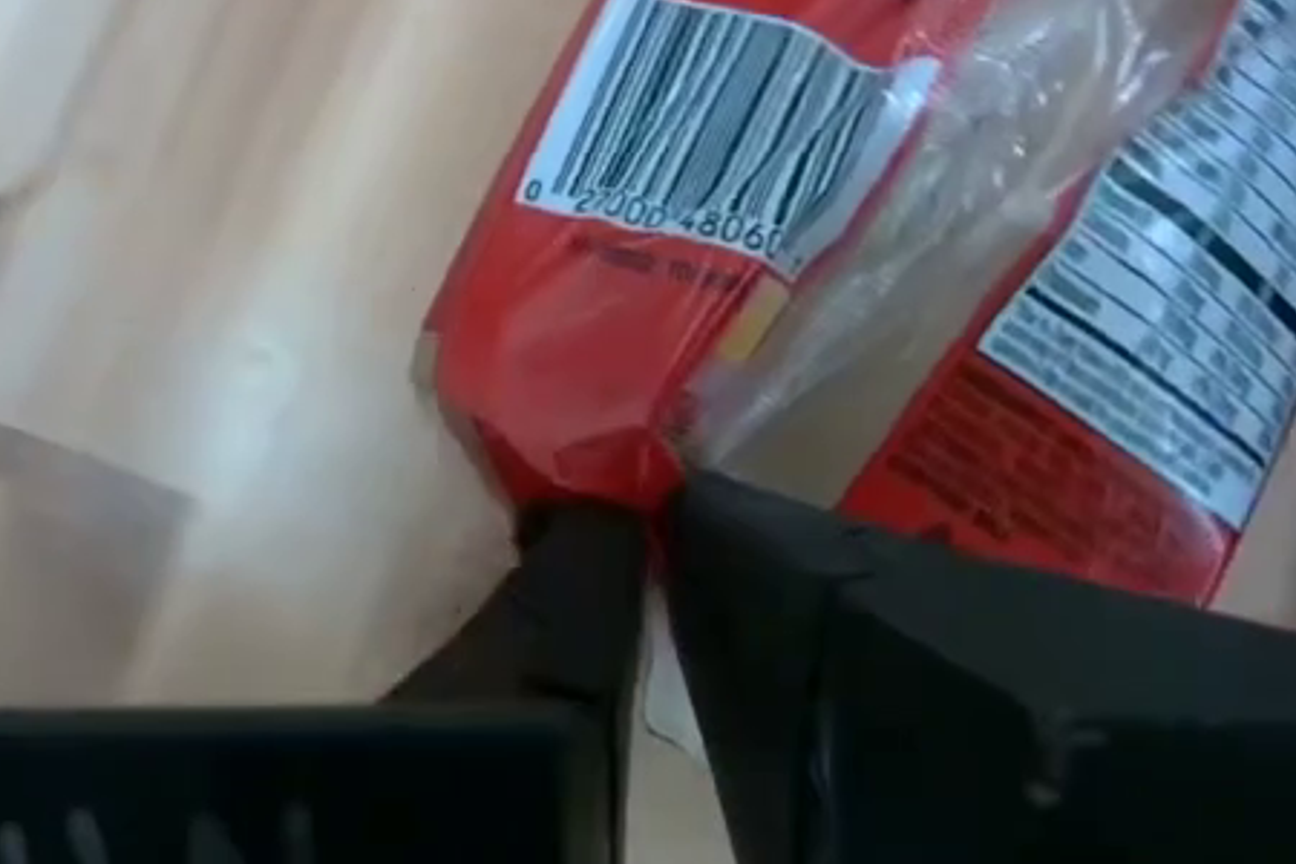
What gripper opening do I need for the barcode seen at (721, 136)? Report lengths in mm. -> 37 mm
